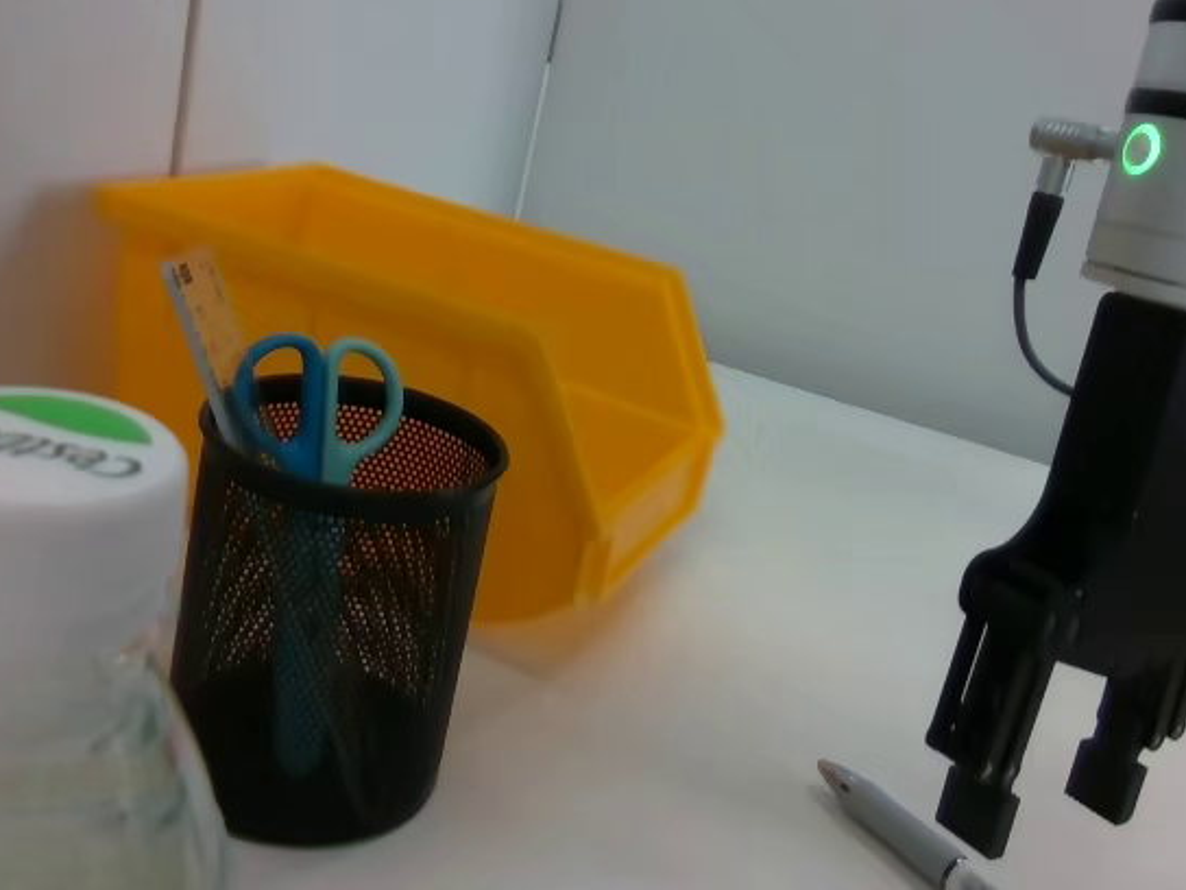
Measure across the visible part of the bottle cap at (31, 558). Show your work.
Physical size ≈ 3.1 cm
Edges: (31, 389), (31, 657)
Size in the image = 657 - 389 = 268 px
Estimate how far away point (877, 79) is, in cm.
84.6
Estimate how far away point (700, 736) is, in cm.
44.4
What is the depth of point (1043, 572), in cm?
32.3
